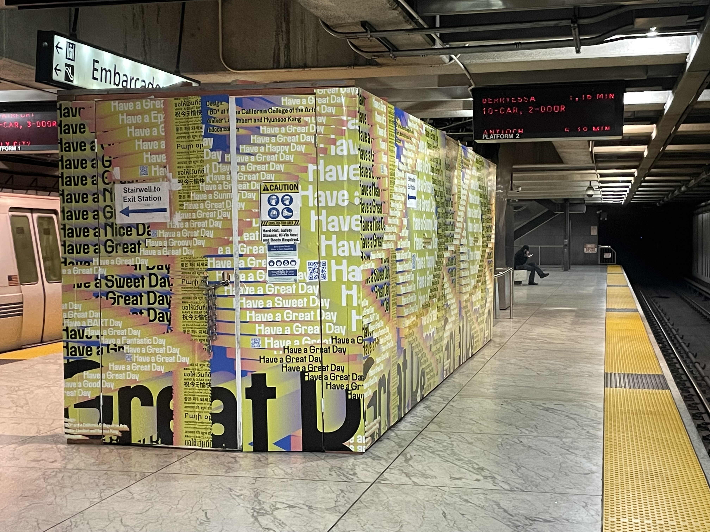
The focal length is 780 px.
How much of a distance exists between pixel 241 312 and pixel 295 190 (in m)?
0.92

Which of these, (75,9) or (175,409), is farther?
(75,9)

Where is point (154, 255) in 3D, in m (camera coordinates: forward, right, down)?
(5.46, -1.40, -0.07)

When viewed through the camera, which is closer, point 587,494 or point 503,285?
point 587,494

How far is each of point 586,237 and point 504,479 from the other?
41.2 metres

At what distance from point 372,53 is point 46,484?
174 inches

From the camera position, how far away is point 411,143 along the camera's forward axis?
6406 mm

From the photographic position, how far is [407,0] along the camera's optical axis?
572 centimetres

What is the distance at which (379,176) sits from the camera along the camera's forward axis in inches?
221

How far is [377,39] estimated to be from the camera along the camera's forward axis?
21.3 feet

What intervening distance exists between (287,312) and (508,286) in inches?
400

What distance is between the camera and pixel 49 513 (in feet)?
13.6

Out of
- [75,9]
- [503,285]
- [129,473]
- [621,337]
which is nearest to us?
[129,473]

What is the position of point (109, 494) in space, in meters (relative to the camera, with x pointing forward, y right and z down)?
(4.45, -1.40, 1.31)

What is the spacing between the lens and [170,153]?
5.38m

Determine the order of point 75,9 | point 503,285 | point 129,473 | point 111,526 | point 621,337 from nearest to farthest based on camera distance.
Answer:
point 111,526, point 129,473, point 75,9, point 621,337, point 503,285

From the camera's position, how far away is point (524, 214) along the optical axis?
133 feet

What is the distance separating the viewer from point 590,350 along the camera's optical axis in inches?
398

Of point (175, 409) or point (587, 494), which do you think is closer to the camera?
point (587, 494)

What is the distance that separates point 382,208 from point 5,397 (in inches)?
163

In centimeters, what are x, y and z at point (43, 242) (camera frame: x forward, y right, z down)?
(1159, -463, -35)

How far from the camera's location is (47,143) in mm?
8945

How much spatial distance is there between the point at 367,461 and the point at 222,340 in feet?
4.20
